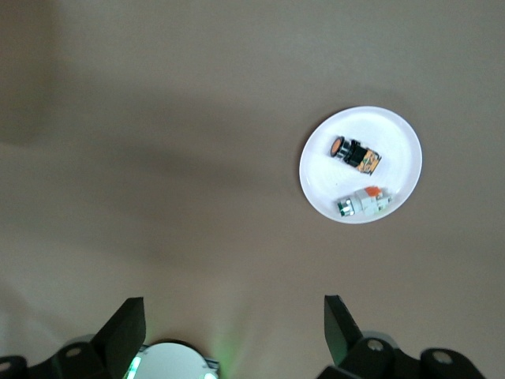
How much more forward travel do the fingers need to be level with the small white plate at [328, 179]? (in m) 0.329
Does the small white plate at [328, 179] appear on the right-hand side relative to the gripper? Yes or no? yes
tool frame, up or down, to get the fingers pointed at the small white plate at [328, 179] up
